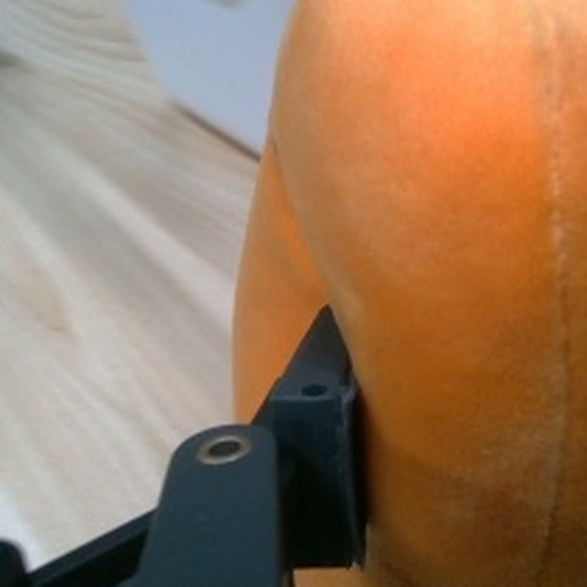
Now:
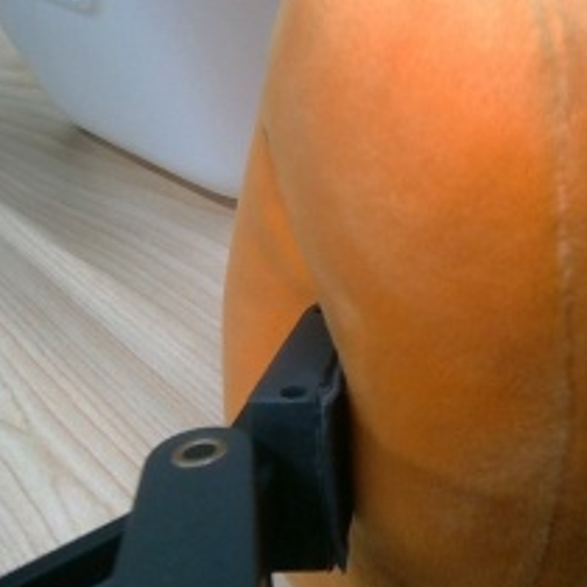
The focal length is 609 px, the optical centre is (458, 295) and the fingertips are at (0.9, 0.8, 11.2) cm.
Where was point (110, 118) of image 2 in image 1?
[218, 103]
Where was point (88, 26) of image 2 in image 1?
[222, 15]
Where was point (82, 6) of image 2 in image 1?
out of view
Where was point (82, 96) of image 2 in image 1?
[193, 79]
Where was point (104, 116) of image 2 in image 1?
[213, 101]
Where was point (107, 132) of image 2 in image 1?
[211, 116]
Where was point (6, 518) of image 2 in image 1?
[118, 502]
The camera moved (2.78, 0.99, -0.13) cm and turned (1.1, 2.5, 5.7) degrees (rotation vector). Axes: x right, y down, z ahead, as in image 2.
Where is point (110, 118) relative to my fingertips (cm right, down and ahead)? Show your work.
Match in image 1: (218, 103)
Lens distortion: small
Corrected for the turn = (218, 103) rotated by (-1.1, -2.5, -5.7) degrees = (171, 139)
Disparity in x = 171 - 110 = 61 px
Pixels from centre = 171 - 458 = -287 px
Depth = (focal length * move right - pixels from centre * move ahead) / disparity = (609 * 2.78 - (-287) * (-0.13)) / 61 = (1693.02 - 37.31) / 61 = 1655.71 / 61 = 27.1 cm
Right of the camera: about -15.7 cm
Down from the camera: about -7.9 cm
From the fingertips = (right, down, depth) - fingertips = (-15.7, -7.9, 27.1) - (0.9, 0.8, 11.2) = (-16.6, -8.7, 15.9) cm
Between the fingers? no
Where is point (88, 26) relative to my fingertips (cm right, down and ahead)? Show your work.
Match in image 1: (222, 15)
Lens distortion: small
Corrected for the turn = (222, 15) rotated by (-1.1, -2.5, -5.7) degrees = (166, 50)
Disparity in x = 166 - 88 = 78 px
Pixels from centre = 166 - 458 = -292 px
Depth = (focal length * move right - pixels from centre * move ahead) / disparity = (609 * 2.78 - (-292) * (-0.13)) / 78 = (1693.02 - 37.96) / 78 = 1655.06 / 78 = 21.2 cm
Right of the camera: about -13.1 cm
Down from the camera: about -9.5 cm
From the fingertips = (right, down, depth) - fingertips = (-13.1, -9.5, 21.2) - (0.9, 0.8, 11.2) = (-14.0, -10.3, 10.0) cm
Between the fingers? no
